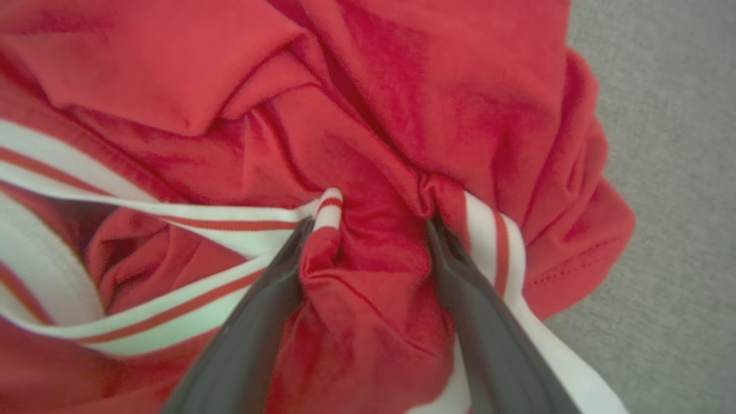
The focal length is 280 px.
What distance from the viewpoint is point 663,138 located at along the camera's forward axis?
9.3 cm

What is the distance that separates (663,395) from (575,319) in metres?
0.047

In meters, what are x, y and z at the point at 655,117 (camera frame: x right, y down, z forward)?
(0.102, -0.036, 0.093)

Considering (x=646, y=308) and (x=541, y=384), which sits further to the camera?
(x=646, y=308)

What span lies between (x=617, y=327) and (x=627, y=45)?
0.331ft

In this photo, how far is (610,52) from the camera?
0.094m

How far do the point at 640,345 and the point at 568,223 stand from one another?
52 mm

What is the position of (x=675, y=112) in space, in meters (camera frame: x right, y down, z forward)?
(0.110, -0.038, 0.093)

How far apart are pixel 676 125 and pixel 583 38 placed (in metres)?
0.046

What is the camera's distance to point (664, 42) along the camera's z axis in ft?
0.310

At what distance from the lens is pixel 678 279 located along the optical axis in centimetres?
9.2

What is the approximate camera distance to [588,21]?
9.5 cm

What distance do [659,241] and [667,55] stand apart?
6.9 centimetres

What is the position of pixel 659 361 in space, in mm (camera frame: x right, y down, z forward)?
(103, 51, 92)

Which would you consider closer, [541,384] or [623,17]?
[541,384]

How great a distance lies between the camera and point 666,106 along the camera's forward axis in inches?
3.67

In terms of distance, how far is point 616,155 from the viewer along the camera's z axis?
0.093 m

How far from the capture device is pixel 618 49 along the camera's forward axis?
3.70 inches

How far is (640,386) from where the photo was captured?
9.2 cm
